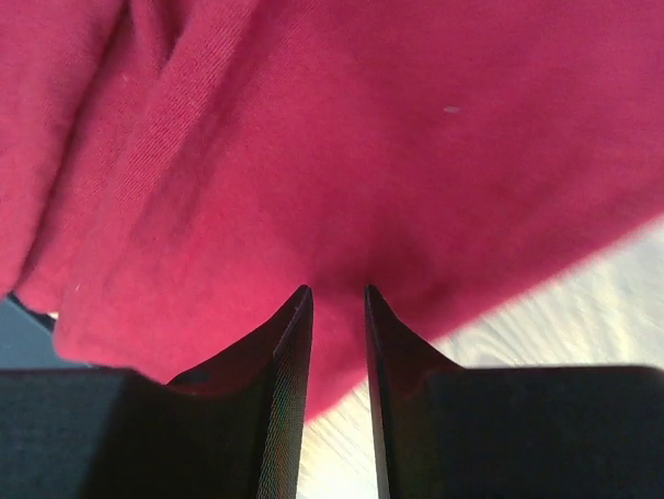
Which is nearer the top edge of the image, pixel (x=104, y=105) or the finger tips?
Pixel (x=104, y=105) is closer to the top edge than the finger tips.
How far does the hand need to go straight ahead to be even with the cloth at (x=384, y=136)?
Approx. 0.8 in.
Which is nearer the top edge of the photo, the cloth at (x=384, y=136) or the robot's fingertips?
The cloth at (x=384, y=136) is closer to the top edge than the robot's fingertips.
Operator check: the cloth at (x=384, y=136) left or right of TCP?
I'd say right.
